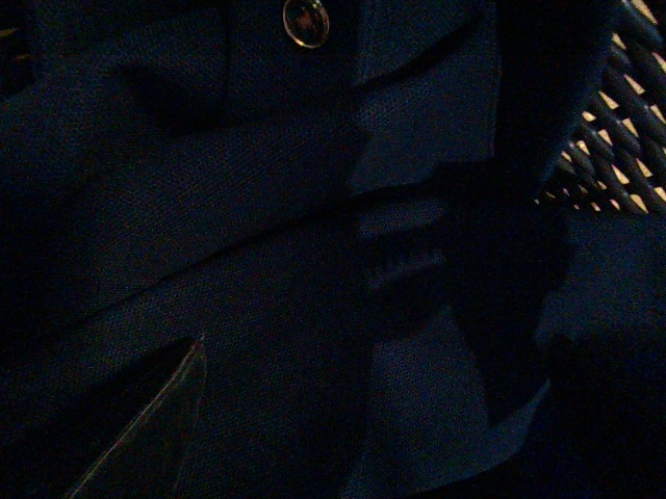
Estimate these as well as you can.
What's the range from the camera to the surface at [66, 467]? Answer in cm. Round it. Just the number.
6
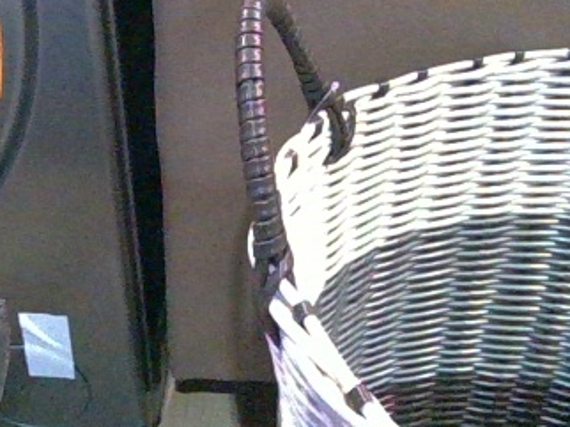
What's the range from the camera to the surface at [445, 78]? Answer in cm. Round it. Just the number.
43
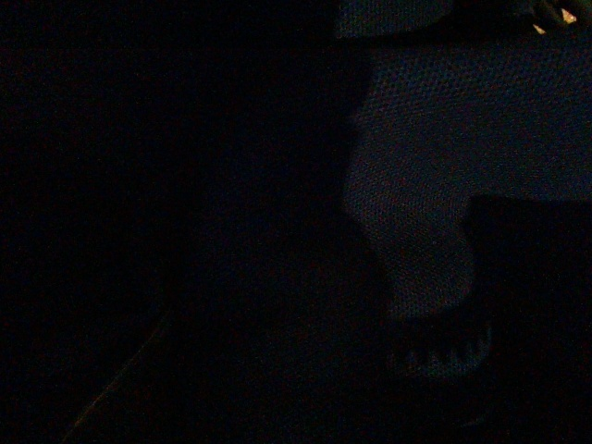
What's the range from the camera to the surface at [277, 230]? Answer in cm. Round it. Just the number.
8
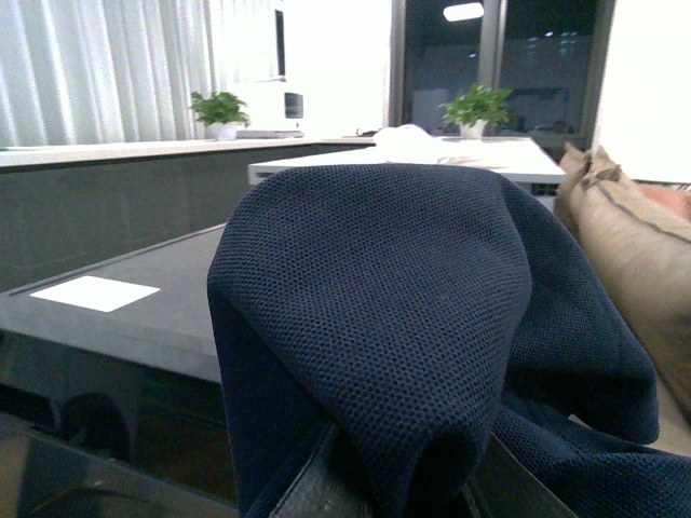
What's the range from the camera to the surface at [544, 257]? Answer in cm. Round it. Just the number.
11
